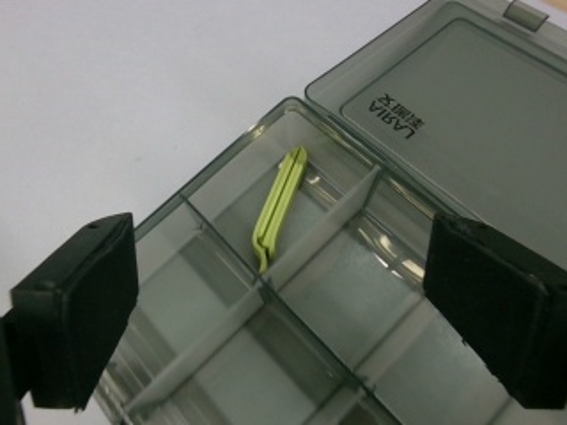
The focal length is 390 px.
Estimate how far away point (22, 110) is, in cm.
23.2
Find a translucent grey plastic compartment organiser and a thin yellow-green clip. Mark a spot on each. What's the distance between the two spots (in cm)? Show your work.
Translucent grey plastic compartment organiser: at (314, 342), depth ~ 16.1 cm
Thin yellow-green clip: at (277, 208), depth ~ 17.9 cm
Difference in the image plane ~ 5.8 cm
Depth difference = 17.9 - 16.1 = 1.8 cm
Straight-line distance = sqrt(difference in the image plane**2 + depth difference**2) = sqrt(5.8**2 + 1.8**2) = 6.1 cm
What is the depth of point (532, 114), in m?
0.186
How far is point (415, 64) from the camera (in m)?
0.197
